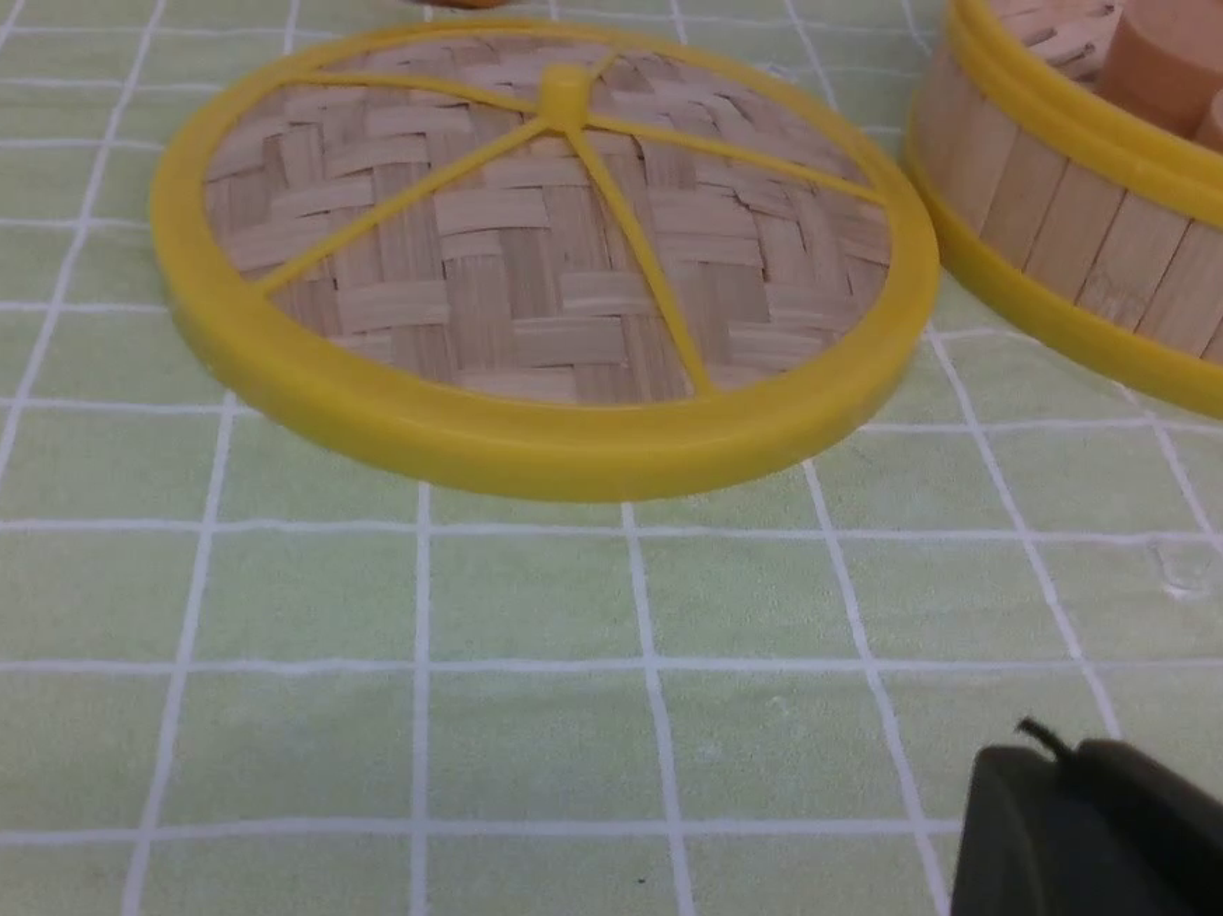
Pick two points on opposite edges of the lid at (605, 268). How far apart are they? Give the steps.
Real span: about 20.9 cm
Edge pixels: (152, 213), (932, 308)
Apparent span = sqrt((932 - 152)^2 + (308 - 213)^2) = 786 px
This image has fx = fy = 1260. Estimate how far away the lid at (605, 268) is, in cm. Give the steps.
Depth = focal length * real span / apparent span = 1260 * 20.9 / 786 = 33.5 cm
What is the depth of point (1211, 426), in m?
0.34
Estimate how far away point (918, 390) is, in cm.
34.3
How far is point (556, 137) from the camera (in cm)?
34.8
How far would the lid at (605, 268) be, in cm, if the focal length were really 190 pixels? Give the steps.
Depth = focal length * real span / apparent span = 190 * 20.9 / 786 = 5.1 cm
